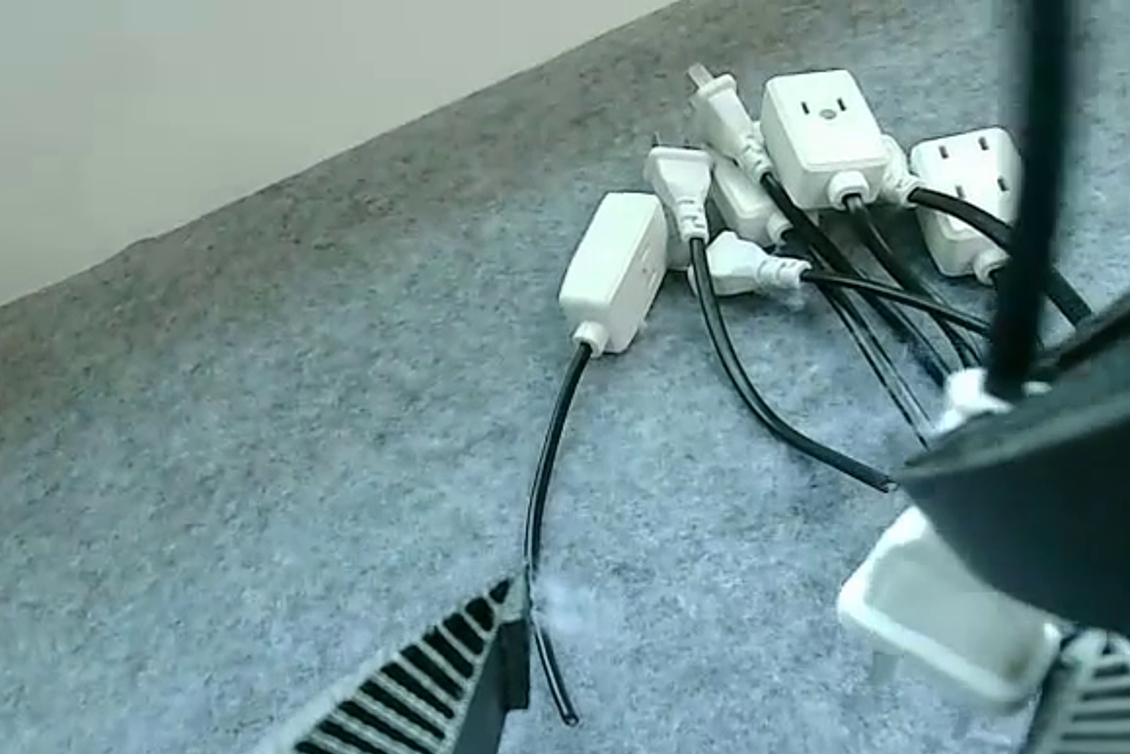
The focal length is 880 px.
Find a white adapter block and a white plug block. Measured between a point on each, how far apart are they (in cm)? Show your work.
White adapter block: at (614, 273), depth ~ 32.0 cm
White plug block: at (819, 125), depth ~ 30.2 cm
Gap across the image ~ 8.3 cm
Depth gap = 32.0 - 30.2 = 1.8 cm
Straight-line distance = sqrt(gap across the image**2 + depth gap**2) = sqrt(8.3**2 + 1.8**2) = 8.5 cm
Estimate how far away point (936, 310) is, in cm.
28.2
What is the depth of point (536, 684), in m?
0.253
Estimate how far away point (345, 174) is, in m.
0.503
